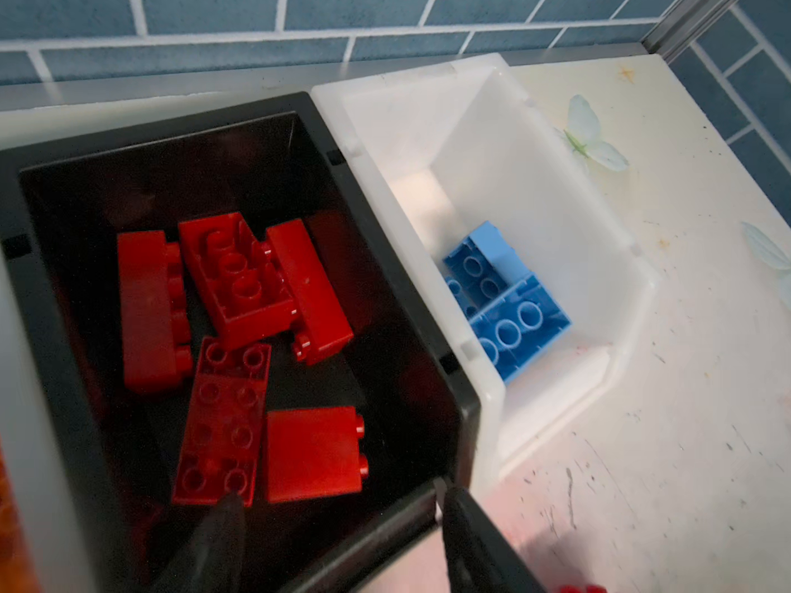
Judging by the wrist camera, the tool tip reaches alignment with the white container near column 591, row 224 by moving up.
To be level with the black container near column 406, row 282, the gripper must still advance 65 mm.
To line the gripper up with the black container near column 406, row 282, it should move 24 mm right and 23 mm up.
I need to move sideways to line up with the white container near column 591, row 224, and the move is 126 mm right.
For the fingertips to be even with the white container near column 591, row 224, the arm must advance 119 mm.
